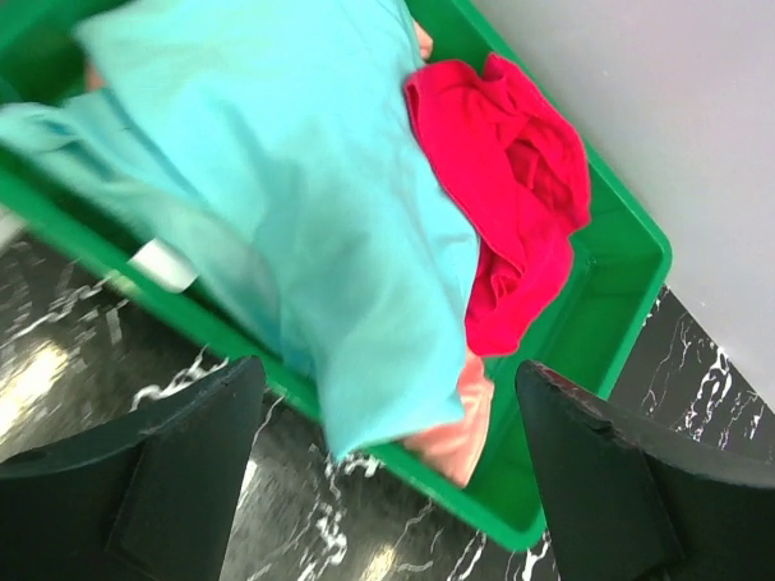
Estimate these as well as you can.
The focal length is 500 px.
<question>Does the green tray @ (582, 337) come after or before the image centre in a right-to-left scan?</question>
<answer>before</answer>
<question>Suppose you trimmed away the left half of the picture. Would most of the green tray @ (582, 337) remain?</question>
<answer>yes</answer>
